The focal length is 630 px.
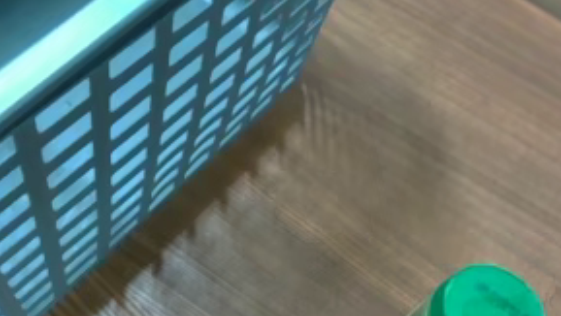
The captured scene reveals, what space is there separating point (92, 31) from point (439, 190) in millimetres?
387

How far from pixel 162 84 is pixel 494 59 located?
0.431 metres

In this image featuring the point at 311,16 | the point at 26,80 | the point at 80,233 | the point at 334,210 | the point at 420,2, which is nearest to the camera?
the point at 26,80

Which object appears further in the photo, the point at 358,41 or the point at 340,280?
the point at 358,41

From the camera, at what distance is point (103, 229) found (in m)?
0.364

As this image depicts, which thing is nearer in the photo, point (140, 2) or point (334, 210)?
point (140, 2)

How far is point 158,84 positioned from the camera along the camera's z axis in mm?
284

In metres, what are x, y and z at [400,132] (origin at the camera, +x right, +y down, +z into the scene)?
(0.103, -0.021, 0.557)

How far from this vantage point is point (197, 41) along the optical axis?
11.42 inches

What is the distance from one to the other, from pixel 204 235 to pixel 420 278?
0.549ft

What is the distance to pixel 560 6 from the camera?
0.680 metres

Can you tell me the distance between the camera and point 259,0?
320mm

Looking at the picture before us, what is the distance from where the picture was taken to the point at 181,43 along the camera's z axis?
0.910 feet

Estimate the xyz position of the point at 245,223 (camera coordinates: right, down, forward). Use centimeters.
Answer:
(-2.8, 5.1, 48.2)

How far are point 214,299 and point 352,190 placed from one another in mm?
147

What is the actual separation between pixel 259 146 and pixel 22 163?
303 millimetres

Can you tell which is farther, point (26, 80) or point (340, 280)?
point (340, 280)

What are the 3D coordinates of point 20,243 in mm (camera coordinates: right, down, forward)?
(-118, 39, 278)

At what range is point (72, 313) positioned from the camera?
1.376ft

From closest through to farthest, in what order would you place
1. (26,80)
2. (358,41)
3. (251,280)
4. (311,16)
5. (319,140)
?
(26,80) → (311,16) → (251,280) → (319,140) → (358,41)

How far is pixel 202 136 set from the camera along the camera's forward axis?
1.325 feet

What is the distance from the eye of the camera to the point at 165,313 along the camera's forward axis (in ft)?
1.414
